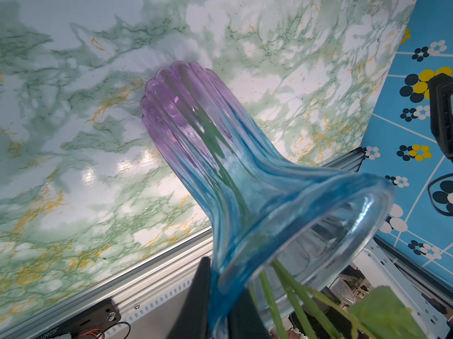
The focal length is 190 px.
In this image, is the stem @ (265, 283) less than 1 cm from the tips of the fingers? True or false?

false

